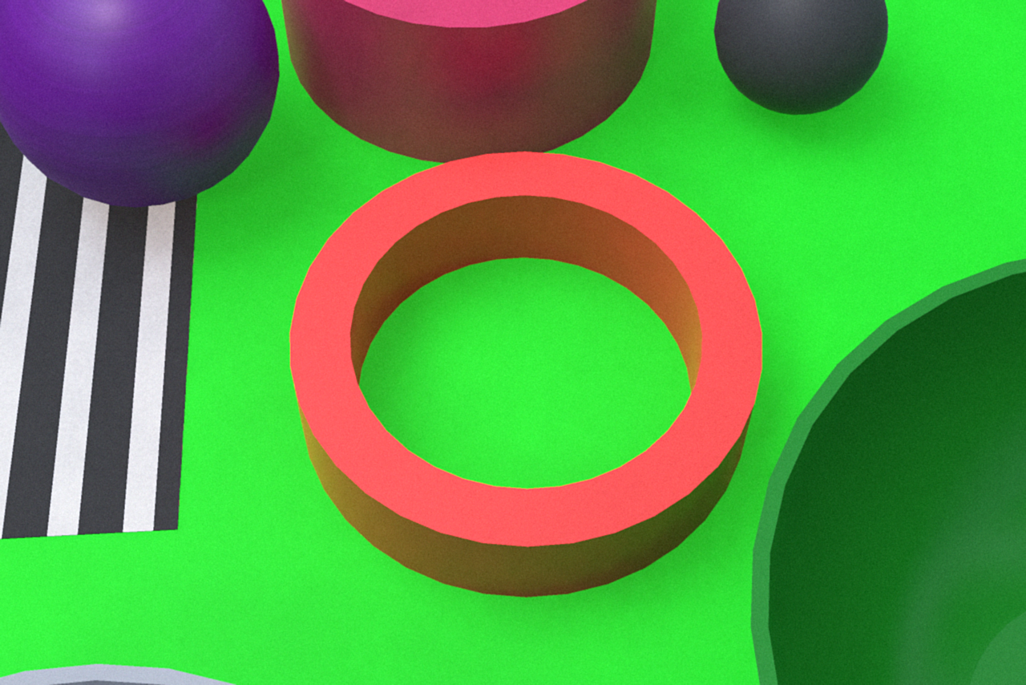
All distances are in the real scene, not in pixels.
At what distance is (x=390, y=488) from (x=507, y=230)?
80 mm

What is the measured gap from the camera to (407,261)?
368 millimetres

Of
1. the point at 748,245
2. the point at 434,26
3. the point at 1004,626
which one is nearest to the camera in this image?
the point at 1004,626

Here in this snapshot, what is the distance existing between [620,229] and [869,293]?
0.064 m

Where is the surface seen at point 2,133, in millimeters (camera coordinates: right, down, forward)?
(-130, -53, 406)

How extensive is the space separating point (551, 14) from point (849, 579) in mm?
143

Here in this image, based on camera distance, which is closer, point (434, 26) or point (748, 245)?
point (434, 26)

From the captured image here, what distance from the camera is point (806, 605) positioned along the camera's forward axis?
11.88 inches

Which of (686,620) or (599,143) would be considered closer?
(686,620)

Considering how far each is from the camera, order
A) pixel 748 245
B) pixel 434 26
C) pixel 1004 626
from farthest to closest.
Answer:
pixel 748 245, pixel 434 26, pixel 1004 626

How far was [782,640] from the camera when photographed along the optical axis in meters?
0.287

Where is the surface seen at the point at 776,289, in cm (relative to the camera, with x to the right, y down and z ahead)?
(6.3, -1.3, 38.1)

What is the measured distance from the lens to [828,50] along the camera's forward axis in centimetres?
38.0

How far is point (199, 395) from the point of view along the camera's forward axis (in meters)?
0.364

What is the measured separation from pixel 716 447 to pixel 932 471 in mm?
45

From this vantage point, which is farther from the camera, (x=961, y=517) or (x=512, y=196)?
(x=512, y=196)

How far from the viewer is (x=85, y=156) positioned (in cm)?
35.2

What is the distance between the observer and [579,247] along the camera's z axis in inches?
14.90

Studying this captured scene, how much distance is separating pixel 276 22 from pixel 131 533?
15.3cm

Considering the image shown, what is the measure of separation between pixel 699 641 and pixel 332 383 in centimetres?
9.4

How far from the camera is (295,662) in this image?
1.077 feet

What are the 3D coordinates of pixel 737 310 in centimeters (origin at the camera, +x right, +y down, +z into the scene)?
(4.9, -0.7, 34.9)

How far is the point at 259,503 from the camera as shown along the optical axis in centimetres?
34.9
